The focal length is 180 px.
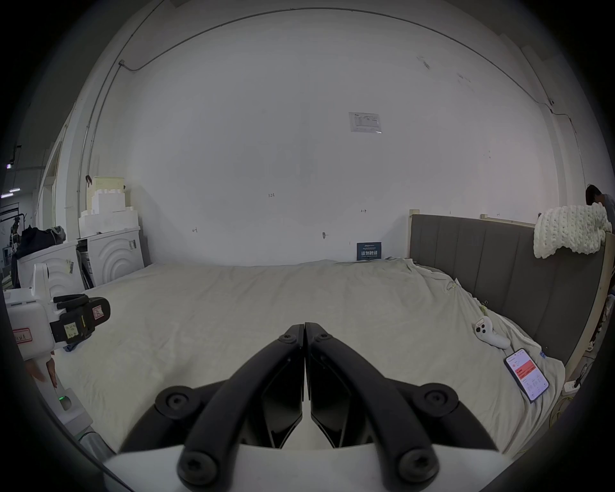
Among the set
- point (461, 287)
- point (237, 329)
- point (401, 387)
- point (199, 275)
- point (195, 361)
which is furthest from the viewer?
point (199, 275)

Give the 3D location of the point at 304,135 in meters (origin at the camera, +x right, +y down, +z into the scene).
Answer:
(-0.025, -0.745, 1.080)

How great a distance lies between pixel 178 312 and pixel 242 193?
2.889 feet

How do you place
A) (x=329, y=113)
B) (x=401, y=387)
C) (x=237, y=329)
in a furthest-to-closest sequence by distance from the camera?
(x=329, y=113), (x=237, y=329), (x=401, y=387)

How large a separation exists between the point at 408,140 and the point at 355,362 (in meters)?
1.46

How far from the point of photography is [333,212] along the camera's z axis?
1.18m

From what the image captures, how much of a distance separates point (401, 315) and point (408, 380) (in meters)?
0.24

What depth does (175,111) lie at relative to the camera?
1.02 metres

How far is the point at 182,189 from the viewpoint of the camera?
1175 millimetres

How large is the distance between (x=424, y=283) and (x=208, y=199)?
142.7 cm

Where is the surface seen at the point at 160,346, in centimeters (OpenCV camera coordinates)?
(-42.3, 28.7, 35.8)

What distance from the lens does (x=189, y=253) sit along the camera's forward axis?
1.27m

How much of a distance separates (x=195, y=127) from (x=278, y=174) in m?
0.84

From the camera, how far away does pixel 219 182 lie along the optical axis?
3.805 feet

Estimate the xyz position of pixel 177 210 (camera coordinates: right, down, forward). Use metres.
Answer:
(-1.054, -0.292, 1.209)

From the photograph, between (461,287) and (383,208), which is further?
(383,208)

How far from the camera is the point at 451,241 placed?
64.6cm

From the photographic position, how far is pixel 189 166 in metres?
1.13

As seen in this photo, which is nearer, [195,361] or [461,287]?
[195,361]

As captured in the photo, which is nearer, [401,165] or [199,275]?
[199,275]

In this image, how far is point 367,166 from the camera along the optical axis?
110.8 cm

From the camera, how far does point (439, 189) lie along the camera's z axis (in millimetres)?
1099

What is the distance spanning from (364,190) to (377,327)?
3.032 feet
